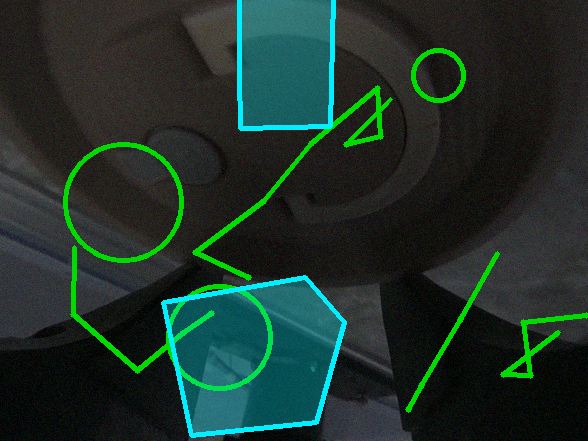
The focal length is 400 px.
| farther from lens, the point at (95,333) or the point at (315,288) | The point at (315,288) |
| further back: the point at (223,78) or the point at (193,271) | The point at (193,271) |
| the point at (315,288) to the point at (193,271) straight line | 146 mm |
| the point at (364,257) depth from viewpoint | 112 mm |
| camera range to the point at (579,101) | 63 mm |
